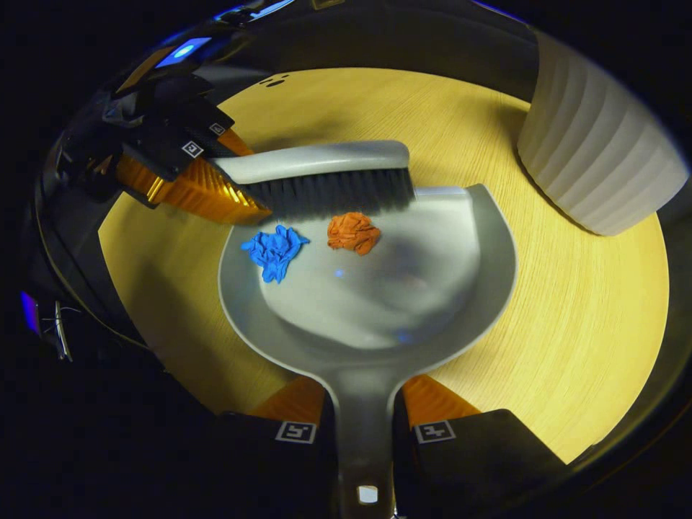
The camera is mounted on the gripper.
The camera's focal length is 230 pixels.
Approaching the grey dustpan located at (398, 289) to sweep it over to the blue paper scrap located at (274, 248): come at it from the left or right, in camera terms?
right
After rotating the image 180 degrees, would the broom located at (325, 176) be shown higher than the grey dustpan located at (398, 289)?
no
